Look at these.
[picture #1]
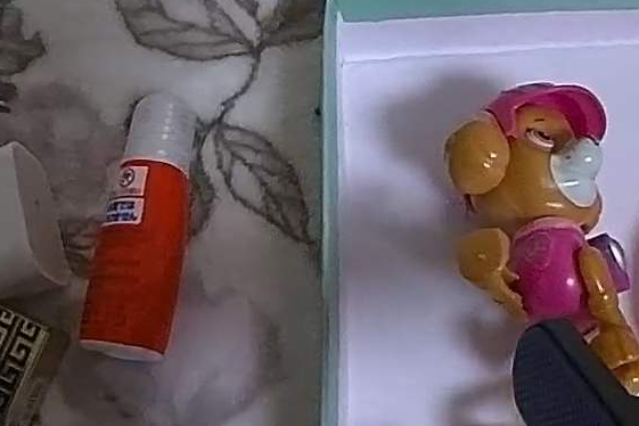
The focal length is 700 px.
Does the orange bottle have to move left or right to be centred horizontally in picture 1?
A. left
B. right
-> B
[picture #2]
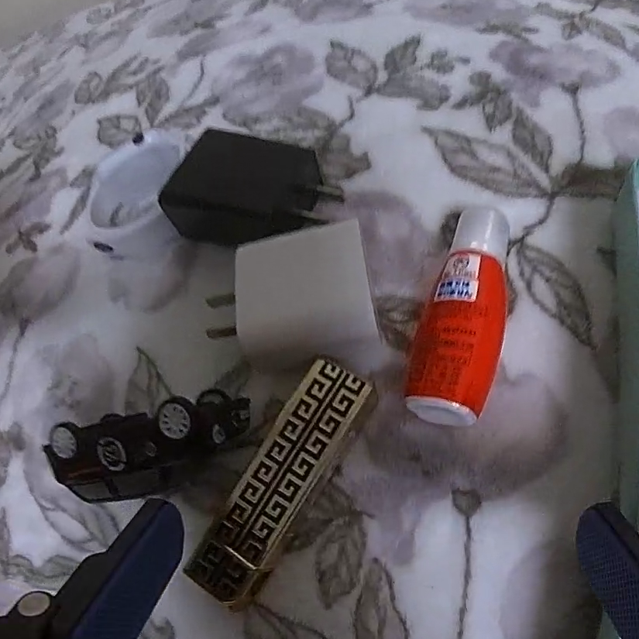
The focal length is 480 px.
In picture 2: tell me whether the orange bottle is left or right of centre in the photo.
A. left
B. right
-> B
